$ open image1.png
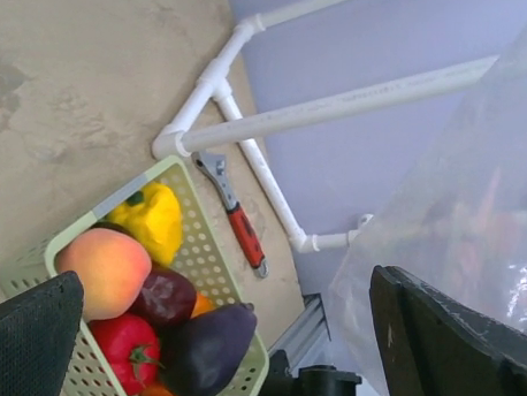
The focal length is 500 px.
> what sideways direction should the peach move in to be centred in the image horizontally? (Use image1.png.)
right
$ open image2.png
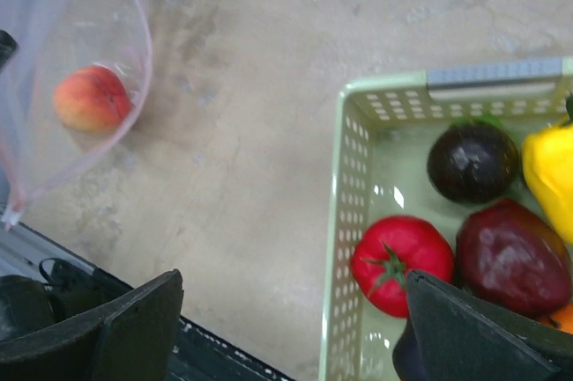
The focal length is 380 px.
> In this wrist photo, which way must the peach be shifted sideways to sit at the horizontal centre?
right
